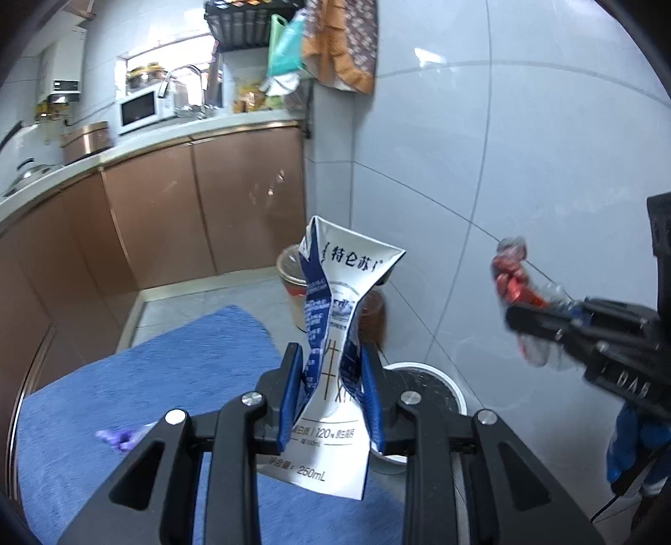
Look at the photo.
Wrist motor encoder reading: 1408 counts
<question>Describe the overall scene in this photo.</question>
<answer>A black gripper holds a crumpled 250mL drink carton in a kitchen with glossy brown cabinets and pale tiled walls. Below it are a blue cloth surface and a bin with a white rim, while a white microwave sits on the counter in the background. At the right, another black gripper holds a crumpled red and clear wrapper.</answer>
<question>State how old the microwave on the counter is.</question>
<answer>The microwave's age can't be told from the photo.</answer>
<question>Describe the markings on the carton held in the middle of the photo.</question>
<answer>It has blue and white printing with Chinese characters and the text "250mL".</answer>
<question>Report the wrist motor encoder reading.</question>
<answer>The wrist motor encoder reads 1408 counts.</answer>
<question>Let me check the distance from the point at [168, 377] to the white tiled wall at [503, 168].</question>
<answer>around 59.4 cm</answer>
